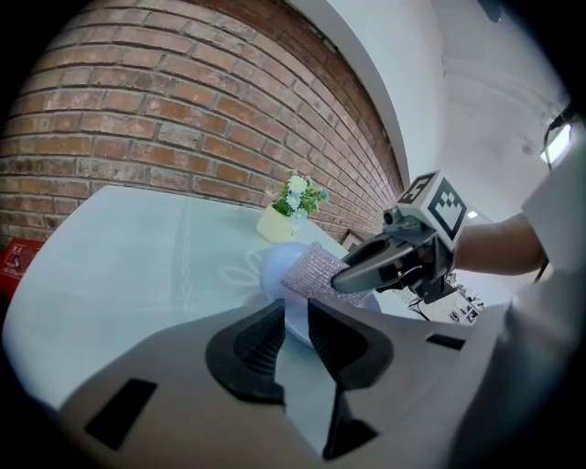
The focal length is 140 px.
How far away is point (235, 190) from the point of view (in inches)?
16.63

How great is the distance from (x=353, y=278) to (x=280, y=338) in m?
0.099

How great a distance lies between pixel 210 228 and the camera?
0.269m

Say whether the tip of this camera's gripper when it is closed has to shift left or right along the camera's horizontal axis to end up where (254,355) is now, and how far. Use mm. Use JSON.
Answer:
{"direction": "left", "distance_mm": 30}

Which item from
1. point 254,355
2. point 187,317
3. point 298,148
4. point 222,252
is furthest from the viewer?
point 298,148

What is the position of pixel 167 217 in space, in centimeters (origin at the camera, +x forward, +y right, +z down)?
(22.4, -25.8, -3.4)

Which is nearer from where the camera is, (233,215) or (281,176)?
(233,215)

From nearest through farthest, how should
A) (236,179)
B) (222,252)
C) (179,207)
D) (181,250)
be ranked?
(181,250), (222,252), (179,207), (236,179)

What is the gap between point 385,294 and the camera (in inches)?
14.72

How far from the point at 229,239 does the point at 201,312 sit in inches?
6.48

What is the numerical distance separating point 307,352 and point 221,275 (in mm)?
160

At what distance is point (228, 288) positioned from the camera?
0.176 meters

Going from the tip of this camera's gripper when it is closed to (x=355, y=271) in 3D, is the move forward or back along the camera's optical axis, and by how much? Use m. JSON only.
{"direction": "forward", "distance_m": 0.036}

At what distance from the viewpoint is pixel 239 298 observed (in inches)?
6.74

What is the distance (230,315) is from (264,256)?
0.203m

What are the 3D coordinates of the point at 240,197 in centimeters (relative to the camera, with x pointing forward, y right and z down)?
(44.6, -17.9, -12.6)

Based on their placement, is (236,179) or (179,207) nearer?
(179,207)

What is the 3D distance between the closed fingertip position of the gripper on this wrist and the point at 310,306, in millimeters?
14

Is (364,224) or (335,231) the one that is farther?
(364,224)

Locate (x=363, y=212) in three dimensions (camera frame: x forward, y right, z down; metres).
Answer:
(1.064, 0.589, -0.183)

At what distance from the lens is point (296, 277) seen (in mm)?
166

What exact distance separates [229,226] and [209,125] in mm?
280

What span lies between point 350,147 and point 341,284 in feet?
2.274

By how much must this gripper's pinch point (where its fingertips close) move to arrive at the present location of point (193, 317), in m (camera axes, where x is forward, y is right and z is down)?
(0.009, -0.117, 0.038)

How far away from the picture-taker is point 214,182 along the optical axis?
1.217ft

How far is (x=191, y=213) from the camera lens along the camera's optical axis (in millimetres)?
279

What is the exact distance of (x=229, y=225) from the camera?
0.313 meters
